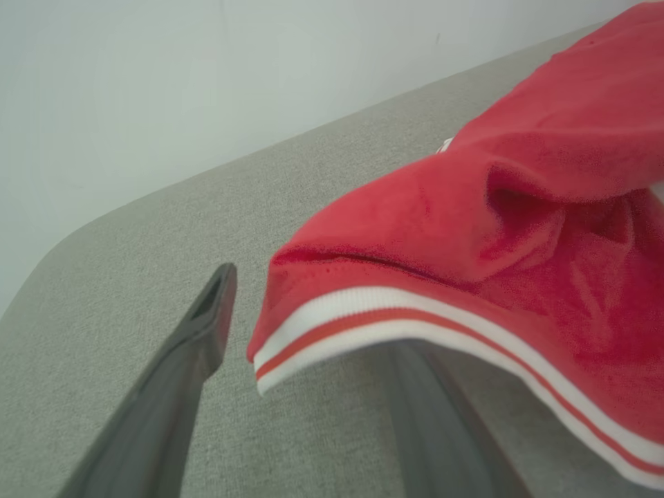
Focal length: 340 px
The distance from the camera to pixel (x=369, y=417) is 140mm.
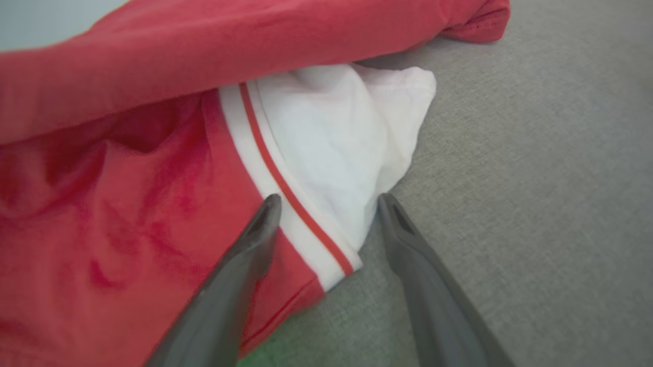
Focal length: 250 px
The distance from the camera to pixel (x=579, y=111) is 139mm.
